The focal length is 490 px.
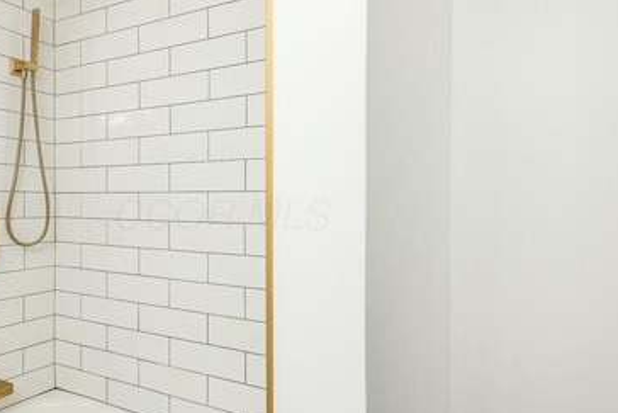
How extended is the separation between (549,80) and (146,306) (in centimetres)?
144

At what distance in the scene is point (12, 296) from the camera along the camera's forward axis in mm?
1716

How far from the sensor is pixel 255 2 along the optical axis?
5.12ft

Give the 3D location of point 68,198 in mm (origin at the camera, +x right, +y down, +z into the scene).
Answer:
(-996, -35, 1870)

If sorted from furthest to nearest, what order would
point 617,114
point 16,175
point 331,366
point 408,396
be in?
point 16,175, point 617,114, point 408,396, point 331,366

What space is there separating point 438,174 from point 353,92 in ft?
2.08

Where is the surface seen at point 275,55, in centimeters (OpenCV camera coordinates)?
(-6, -27, 86)

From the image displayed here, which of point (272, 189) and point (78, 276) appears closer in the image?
point (272, 189)

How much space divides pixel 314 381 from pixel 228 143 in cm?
95

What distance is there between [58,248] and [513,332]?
1.67 metres

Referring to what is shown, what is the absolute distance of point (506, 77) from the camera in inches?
56.7

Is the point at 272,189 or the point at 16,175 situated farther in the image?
the point at 16,175

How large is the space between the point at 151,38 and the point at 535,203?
133 cm

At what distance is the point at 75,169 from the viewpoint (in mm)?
1849

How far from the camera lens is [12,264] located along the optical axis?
5.63 ft

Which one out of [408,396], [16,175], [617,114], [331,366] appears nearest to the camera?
[331,366]

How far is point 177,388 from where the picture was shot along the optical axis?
1678mm

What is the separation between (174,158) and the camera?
65.6 inches

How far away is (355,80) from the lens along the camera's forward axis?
2.64 feet

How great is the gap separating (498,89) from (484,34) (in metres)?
0.16

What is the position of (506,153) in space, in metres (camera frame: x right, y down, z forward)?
(0.52, -0.14, 1.44)

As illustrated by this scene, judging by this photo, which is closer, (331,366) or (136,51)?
(331,366)

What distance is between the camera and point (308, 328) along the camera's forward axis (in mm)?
840
